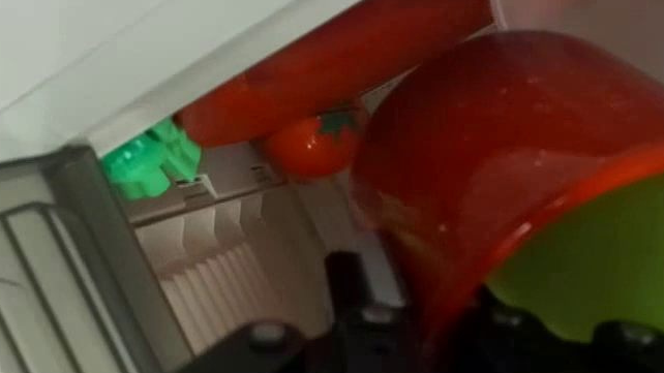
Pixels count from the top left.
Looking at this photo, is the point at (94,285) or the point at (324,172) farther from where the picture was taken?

point at (324,172)

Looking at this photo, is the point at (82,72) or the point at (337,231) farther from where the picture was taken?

point at (337,231)

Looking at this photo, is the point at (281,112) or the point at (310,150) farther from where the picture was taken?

point at (310,150)

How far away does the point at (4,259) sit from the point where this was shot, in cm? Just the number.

14.5

